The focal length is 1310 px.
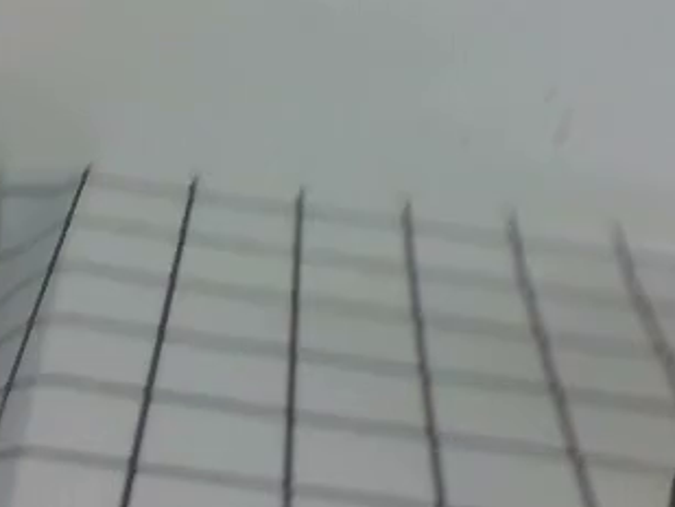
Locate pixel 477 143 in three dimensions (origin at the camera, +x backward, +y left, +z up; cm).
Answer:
(-61.2, -6.4, 5.1)

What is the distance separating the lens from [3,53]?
1.877 ft

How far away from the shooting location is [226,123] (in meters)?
0.599

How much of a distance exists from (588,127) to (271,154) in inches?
5.71

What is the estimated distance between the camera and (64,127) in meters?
0.593

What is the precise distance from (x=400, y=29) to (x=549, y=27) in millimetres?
65

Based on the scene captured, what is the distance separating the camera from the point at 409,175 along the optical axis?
0.618 m

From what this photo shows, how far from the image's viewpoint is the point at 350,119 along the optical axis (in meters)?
0.603

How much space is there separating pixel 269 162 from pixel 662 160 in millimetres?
182

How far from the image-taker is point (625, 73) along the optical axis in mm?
599

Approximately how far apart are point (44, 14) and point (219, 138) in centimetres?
9.7

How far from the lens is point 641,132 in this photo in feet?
2.015

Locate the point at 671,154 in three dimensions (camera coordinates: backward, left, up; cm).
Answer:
(-62.1, -15.4, 4.6)

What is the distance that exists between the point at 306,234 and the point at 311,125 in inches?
2.46

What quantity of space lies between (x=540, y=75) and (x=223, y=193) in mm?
151

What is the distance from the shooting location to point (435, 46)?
0.587 metres

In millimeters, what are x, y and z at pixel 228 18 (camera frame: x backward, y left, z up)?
(-572, 48, 103)

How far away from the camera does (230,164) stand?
609 mm
